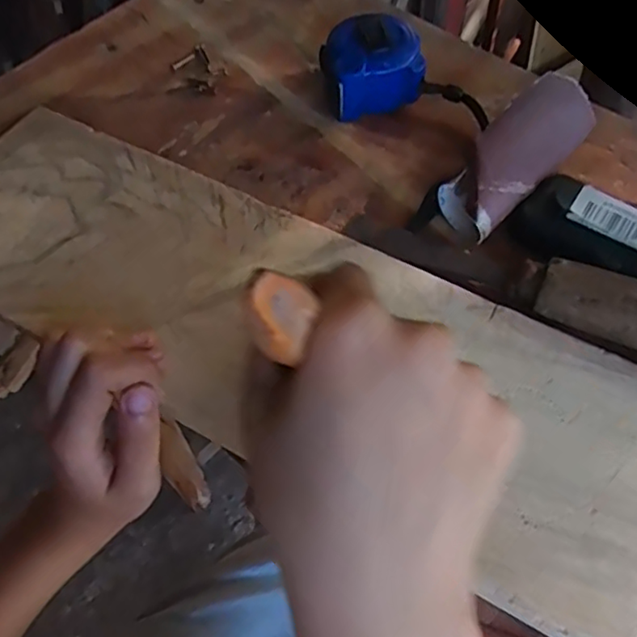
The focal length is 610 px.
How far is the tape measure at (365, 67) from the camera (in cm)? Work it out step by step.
Opposite edges: (370, 13), (370, 115)
Actual size: about 6.6 cm
Apparent size = 115 - 13 = 102 px
Distance from the camera = focal length * actual size / apparent size = 610 * 6.6 / 102 = 39.5 cm
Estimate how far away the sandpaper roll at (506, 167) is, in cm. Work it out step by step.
Opposite edges: (447, 222), (581, 87)
Actual size: about 10.7 cm
Apparent size = sqrt((581 - 447)^2 + (222 - 87)^2) = 190 px
Distance from the camera = focal length * actual size / apparent size = 610 * 10.7 / 190 = 34.4 cm
